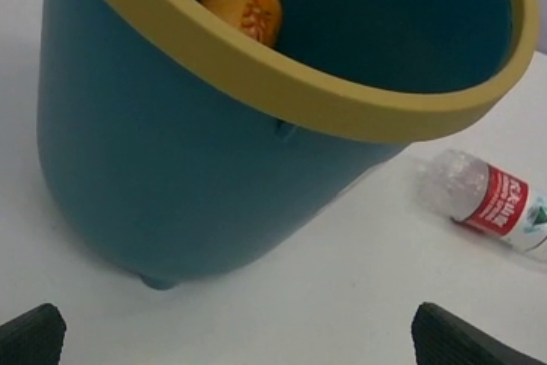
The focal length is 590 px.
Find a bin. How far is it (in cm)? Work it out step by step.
Pixel: (163, 169)
Opposite edges: (38, 85), (514, 85)
Size in pixels = 514 - 38 = 476 px
True size ~ 24.5 cm
Depth = focal length * true size / size in pixels = 590 * 24.5 / 476 = 30.4 cm
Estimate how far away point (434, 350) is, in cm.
13.4
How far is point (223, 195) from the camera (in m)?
0.295
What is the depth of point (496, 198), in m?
0.566
